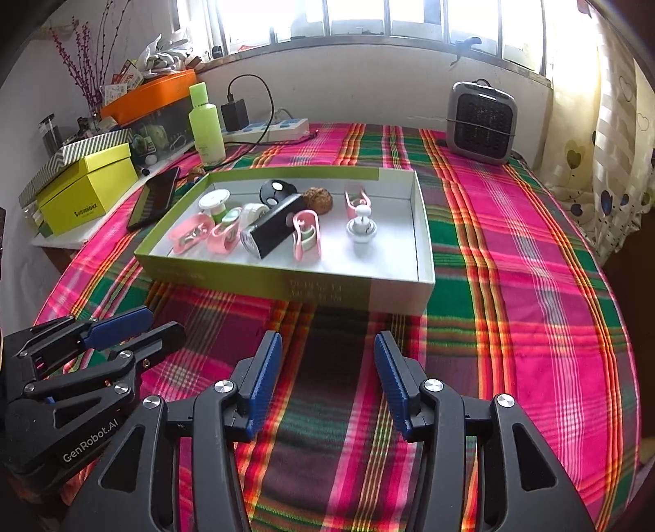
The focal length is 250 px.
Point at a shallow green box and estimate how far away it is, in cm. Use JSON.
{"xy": [286, 282], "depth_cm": 15.7}
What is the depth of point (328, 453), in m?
0.109
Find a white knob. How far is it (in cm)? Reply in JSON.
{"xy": [360, 227], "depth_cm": 19.8}
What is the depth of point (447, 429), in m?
0.055
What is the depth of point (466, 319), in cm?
15.4
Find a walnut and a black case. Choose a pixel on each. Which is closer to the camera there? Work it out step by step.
Walnut: at (317, 198), depth ≈ 22.5 cm
Black case: at (274, 227), depth ≈ 20.3 cm
Depths: 20.3 < 22.5
Closer: black case
